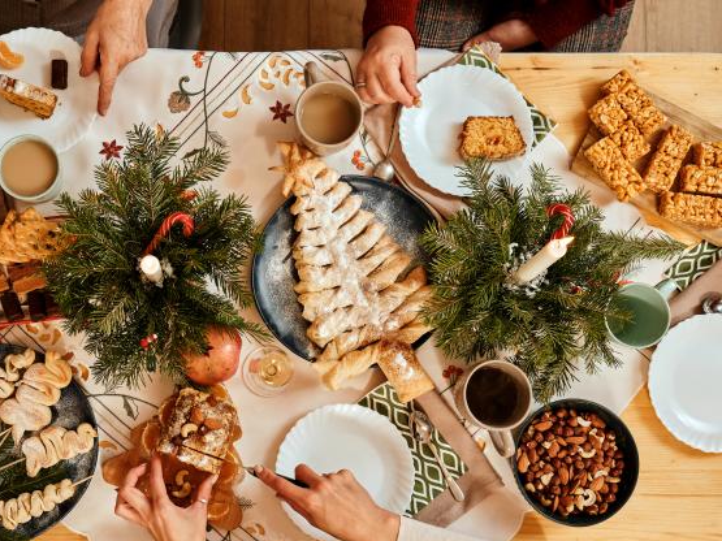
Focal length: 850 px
- Estimate the distance from the camera to the dark blue ceramic plate located at (60, 416). Answer in a sentence.
- The z-distance from the camera to the dark blue ceramic plate located at (60, 416) is 118.9 centimetres.
